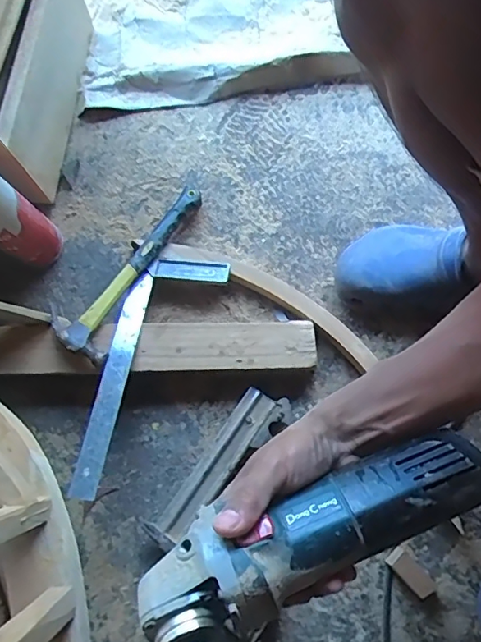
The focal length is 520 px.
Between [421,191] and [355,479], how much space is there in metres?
0.466

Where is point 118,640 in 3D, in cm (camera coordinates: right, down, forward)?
(-13.5, 35.6, 59.0)

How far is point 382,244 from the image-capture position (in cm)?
64.0

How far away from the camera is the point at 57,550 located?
1.506 feet

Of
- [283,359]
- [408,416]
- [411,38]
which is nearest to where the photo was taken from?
[411,38]

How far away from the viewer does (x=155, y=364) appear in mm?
622

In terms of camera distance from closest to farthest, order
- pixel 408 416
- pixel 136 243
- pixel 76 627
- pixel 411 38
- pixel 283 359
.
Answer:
1. pixel 411 38
2. pixel 408 416
3. pixel 76 627
4. pixel 283 359
5. pixel 136 243

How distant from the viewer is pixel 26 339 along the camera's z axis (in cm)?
64.2

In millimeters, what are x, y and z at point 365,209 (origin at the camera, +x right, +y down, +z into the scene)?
(171, -152, 700)

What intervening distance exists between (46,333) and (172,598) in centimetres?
39.3

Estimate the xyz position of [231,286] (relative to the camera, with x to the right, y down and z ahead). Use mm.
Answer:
(-12, -45, 673)

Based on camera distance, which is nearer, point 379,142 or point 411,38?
point 411,38

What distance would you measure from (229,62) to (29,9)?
0.870ft

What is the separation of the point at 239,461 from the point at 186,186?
1.212ft

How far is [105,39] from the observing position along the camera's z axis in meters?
0.777

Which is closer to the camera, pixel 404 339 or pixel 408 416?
pixel 408 416

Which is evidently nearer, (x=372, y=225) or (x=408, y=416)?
(x=408, y=416)

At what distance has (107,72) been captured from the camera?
75.8cm

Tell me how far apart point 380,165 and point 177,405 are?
1.394ft

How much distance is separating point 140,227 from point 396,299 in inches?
13.91

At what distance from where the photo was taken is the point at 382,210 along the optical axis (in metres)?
0.698

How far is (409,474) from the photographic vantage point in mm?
366

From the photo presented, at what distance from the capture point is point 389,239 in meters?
0.642
